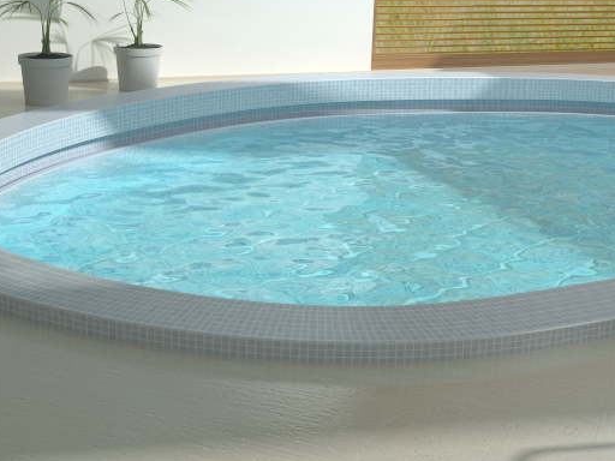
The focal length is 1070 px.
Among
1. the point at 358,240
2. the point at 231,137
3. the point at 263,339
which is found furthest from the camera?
the point at 231,137

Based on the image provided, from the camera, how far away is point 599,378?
3.68 metres

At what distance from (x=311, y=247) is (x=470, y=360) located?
6.96ft

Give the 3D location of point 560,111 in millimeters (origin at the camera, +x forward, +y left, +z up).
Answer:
(10091, -2414, 1140)

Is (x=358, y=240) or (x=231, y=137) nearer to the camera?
(x=358, y=240)

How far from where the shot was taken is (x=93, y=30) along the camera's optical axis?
915 cm

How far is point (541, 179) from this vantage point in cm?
748

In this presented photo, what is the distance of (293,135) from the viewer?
865 centimetres

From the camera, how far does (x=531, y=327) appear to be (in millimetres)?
3898

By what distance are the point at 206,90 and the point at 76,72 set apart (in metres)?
1.37

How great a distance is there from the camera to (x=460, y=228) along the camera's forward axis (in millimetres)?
6252

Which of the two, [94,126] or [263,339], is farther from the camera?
[94,126]

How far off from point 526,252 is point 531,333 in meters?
2.04

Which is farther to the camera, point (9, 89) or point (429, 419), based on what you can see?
point (9, 89)

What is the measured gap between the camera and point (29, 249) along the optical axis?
18.5ft

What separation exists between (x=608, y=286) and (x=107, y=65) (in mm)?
6011

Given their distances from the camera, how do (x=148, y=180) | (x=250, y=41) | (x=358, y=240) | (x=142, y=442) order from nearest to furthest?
(x=142, y=442) → (x=358, y=240) → (x=148, y=180) → (x=250, y=41)

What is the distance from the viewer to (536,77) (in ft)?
32.5

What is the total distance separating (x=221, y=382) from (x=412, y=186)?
3820mm

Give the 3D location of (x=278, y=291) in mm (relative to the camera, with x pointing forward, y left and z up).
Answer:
(5146, 141, -289)

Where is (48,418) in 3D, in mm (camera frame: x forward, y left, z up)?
(3280, 783, -567)

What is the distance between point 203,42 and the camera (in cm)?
958

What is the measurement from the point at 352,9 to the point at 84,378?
713 cm
